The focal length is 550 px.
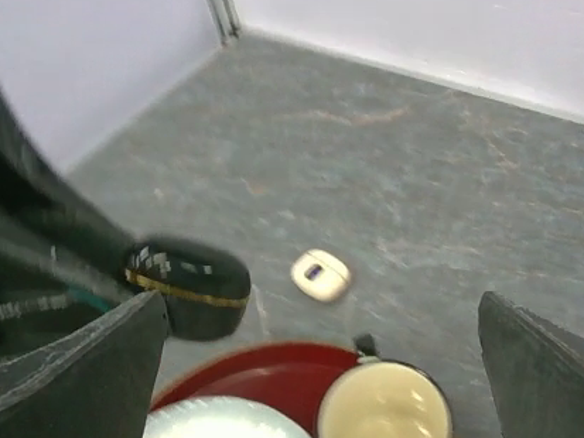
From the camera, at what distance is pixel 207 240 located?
613 mm

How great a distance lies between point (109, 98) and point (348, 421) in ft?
2.117

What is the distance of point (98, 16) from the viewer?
30.94 inches

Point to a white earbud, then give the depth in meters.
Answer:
(318, 273), 0.525 meters

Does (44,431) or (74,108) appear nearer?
(44,431)

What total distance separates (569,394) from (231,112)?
708mm

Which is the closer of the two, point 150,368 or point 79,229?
point 150,368

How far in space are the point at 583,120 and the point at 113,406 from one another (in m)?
0.649

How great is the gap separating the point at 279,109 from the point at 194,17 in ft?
0.930

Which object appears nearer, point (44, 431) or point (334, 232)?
point (44, 431)

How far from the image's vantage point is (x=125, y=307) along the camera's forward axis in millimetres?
133

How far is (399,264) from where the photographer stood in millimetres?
538

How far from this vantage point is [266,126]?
728 mm

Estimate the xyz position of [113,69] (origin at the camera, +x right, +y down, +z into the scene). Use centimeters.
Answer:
(-26.2, -22.0, 83.5)

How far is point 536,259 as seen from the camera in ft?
1.672

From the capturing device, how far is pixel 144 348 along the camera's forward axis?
134 mm

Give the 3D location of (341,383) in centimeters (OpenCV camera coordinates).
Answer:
(3.4, 11.2, 37.4)

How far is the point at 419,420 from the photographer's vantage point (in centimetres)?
40.0
